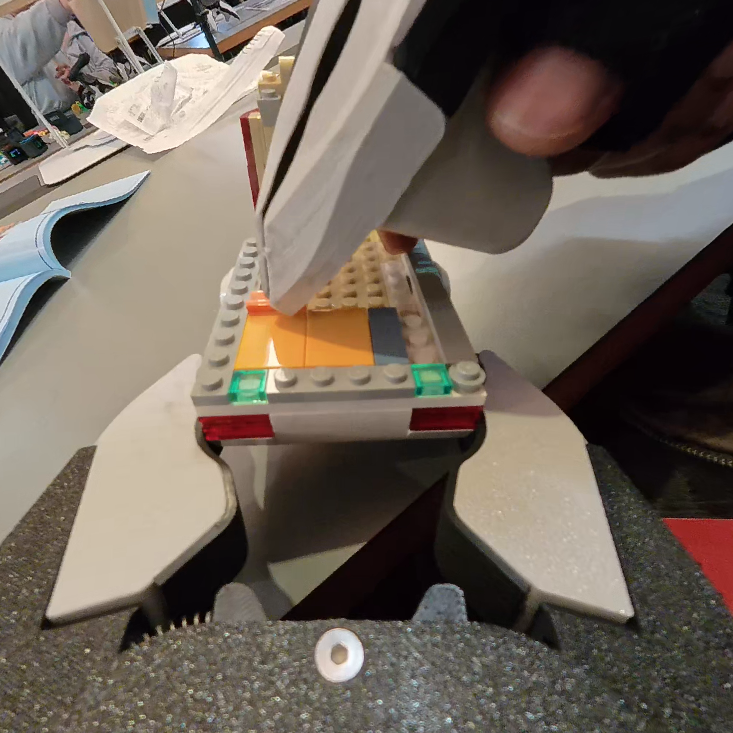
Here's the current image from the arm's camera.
How far from the camera would you say the brick-built car model at pixel (337, 369) is? Answer in m.
Its depth is about 0.091 m.

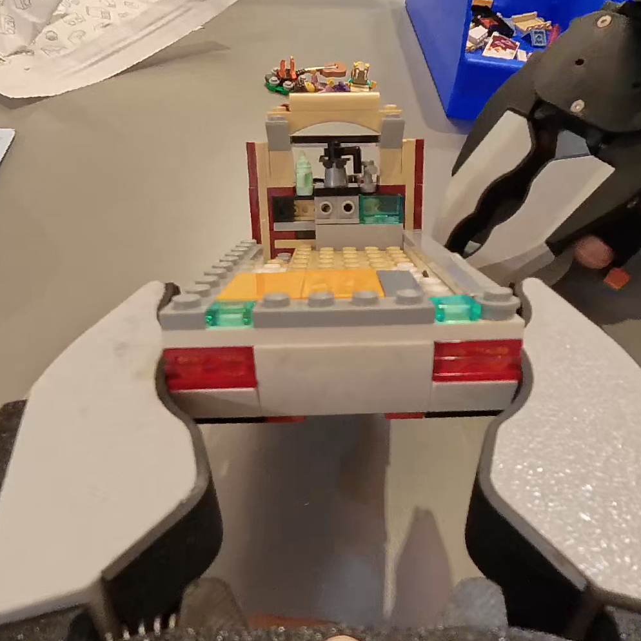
How far from the camera would you say the brick vehicle at pixel (342, 368) is? Answer in m.
Its depth is about 0.092 m.

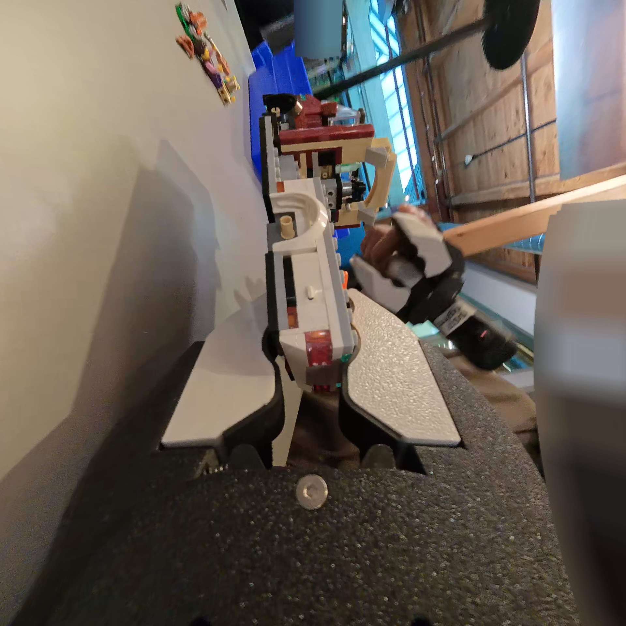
How far from the camera would you say the matte white table at pixel (84, 203) is? Answer in m.
Its depth is about 0.107 m.

